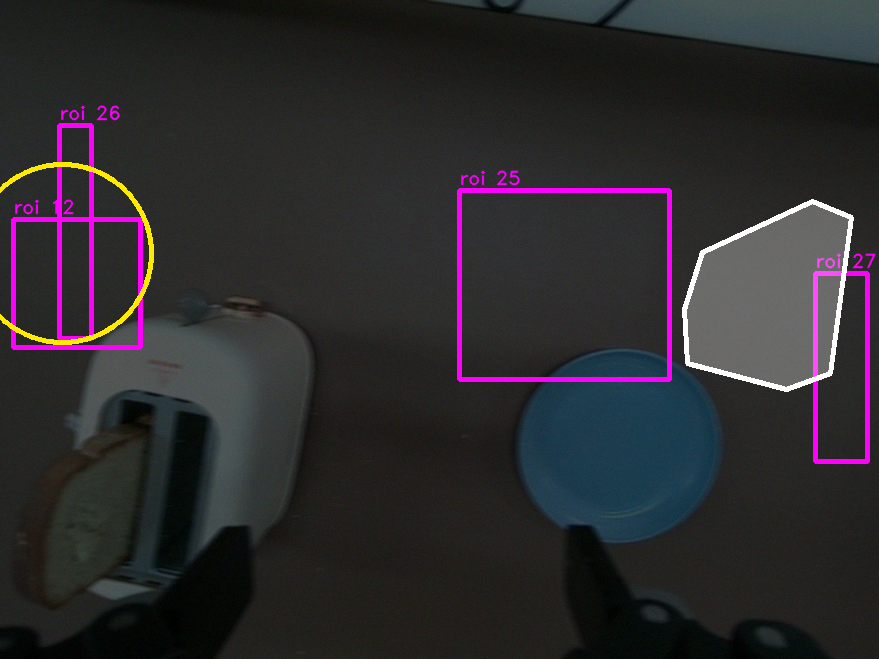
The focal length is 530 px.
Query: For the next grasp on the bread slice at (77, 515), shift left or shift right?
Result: From what I can see, left.
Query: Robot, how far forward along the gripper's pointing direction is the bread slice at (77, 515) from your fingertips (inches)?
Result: Approx. 6.7 inches.
